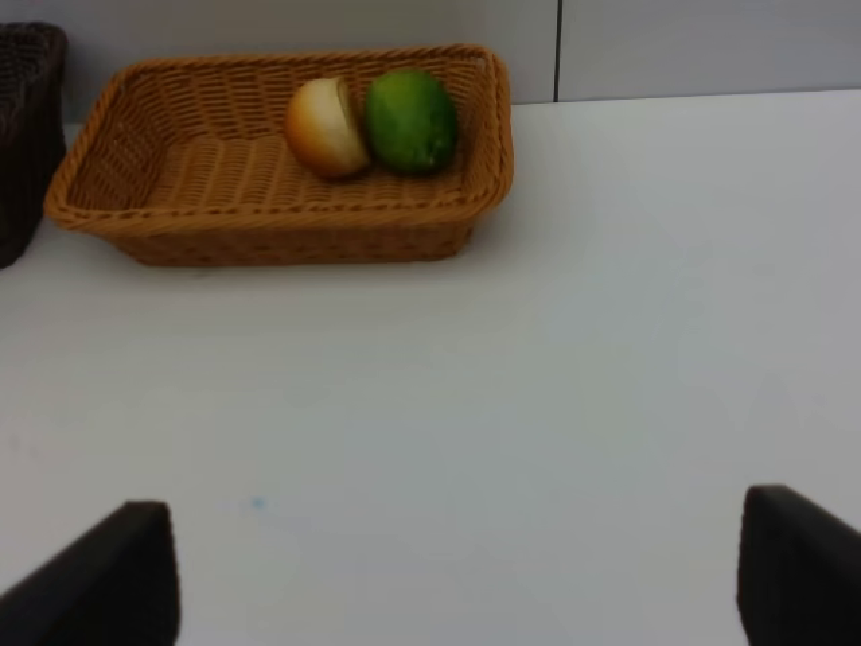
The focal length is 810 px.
Query: Along the gripper frame's vertical axis, how far is the green fruit near (410, 113) from where the gripper points in m?
Result: up 0.002 m
Query: How far past the fingertips, in the pointing direction, is the green fruit near (410, 113) in m?
Result: 0.436 m
Query: Which way is the green fruit near (410, 113), left or right of the gripper jaws?
Result: left
